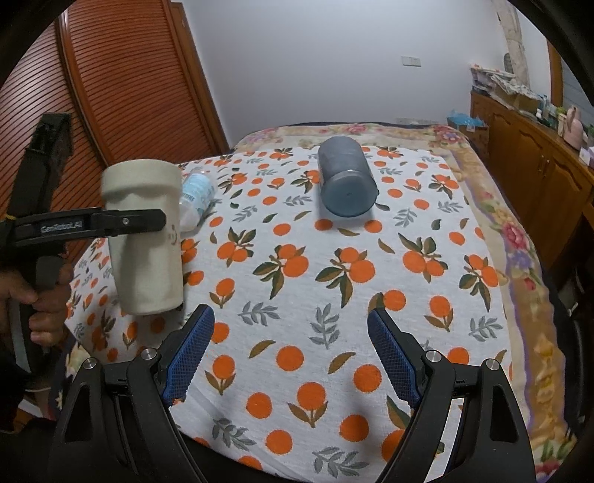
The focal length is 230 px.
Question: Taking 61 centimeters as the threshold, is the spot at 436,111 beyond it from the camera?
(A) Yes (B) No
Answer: (A) Yes

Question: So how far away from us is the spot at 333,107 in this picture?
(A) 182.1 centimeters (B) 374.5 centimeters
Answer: (A) 182.1 centimeters

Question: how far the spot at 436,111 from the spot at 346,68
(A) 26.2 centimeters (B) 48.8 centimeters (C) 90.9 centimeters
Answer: (C) 90.9 centimeters

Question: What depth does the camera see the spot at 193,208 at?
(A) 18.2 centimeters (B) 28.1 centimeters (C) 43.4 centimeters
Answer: (B) 28.1 centimeters

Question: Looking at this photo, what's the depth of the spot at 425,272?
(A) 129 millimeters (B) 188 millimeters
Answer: (B) 188 millimeters

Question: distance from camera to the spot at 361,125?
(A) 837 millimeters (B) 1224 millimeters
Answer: (B) 1224 millimeters

